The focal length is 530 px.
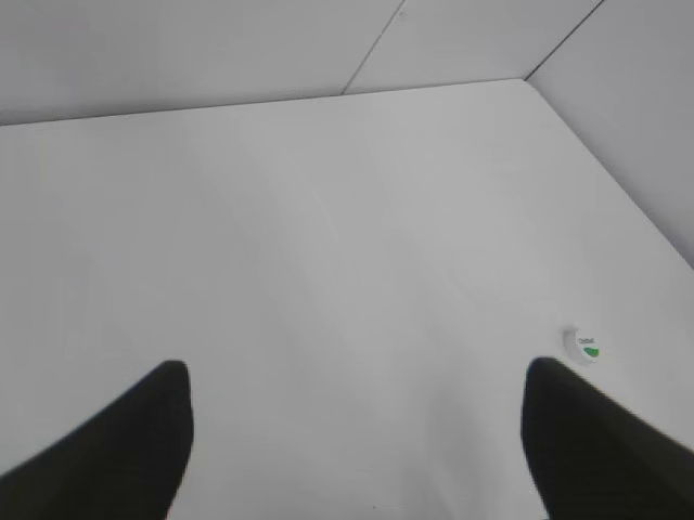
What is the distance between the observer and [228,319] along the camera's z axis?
329 mm

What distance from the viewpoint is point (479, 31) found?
59.5cm

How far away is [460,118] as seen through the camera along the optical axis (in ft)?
2.09

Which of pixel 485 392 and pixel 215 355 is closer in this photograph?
pixel 215 355

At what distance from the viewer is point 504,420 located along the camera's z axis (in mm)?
394

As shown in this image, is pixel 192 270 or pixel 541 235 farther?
pixel 541 235

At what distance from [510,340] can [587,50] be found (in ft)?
1.66

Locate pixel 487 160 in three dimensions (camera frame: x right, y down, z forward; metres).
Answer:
(0.160, -0.093, 0.611)

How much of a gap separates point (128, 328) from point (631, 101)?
2.337 ft

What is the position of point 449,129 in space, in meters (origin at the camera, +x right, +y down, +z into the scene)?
(0.116, -0.128, 0.607)

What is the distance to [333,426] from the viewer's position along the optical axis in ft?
1.06

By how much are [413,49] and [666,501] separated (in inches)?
20.84

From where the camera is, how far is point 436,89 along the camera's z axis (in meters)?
0.65

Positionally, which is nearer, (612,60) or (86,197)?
(86,197)

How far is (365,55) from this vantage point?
0.51m

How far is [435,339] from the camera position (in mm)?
407

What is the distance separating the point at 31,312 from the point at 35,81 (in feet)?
0.48
